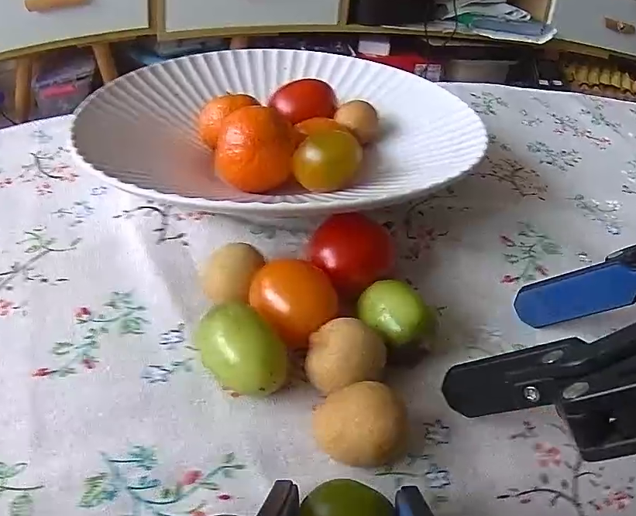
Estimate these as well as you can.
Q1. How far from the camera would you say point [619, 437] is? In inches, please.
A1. Looks like 4.7 in.

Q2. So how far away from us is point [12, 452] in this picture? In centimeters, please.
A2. 16.3 cm.

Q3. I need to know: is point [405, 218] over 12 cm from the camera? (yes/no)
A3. yes

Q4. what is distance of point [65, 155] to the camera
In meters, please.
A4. 0.329 m, roughly.

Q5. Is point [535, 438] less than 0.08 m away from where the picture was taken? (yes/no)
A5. no

